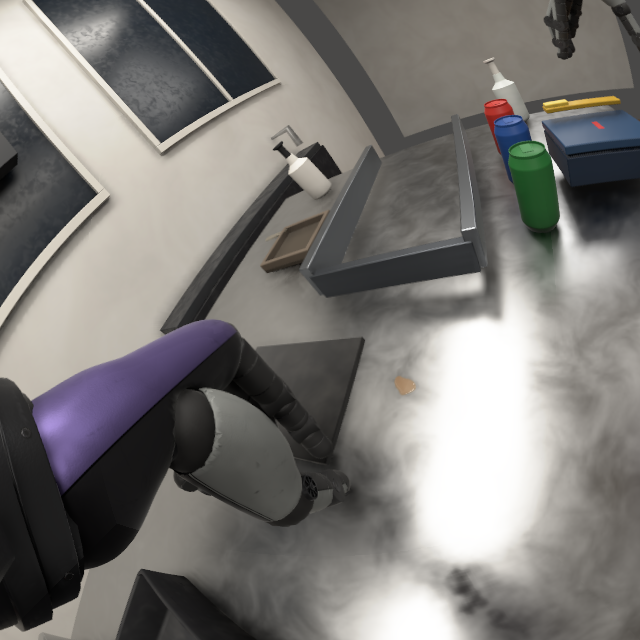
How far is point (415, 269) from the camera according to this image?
33.3cm

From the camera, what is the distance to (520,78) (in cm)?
207.9

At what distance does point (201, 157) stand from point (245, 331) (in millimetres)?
806

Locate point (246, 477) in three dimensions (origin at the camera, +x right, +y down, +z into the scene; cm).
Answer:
(-3.3, 7.1, 12.1)

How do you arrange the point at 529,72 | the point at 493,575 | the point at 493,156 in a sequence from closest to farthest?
1. the point at 493,575
2. the point at 493,156
3. the point at 529,72

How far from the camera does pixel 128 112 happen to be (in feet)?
2.28

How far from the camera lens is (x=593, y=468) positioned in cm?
14.1

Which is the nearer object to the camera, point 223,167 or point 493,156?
point 493,156

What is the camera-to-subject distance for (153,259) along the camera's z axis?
0.81m

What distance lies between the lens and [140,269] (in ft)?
2.54

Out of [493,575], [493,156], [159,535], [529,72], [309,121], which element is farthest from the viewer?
[529,72]

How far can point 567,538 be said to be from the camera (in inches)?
4.82

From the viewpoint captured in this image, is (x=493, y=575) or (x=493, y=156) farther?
(x=493, y=156)

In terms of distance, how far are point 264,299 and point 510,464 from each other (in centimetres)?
51.1

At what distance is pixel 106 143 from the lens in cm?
66.4

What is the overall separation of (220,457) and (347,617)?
214 millimetres

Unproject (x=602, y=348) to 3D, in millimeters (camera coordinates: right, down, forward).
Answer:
(256, 26, 187)

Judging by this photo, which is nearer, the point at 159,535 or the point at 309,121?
the point at 159,535

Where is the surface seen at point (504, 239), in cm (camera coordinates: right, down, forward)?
(24.2, -10.6, 33.5)

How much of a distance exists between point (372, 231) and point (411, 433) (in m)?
0.38

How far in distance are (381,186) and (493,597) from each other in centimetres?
72.0

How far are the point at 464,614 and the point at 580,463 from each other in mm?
145

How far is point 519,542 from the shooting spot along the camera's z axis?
0.14 metres
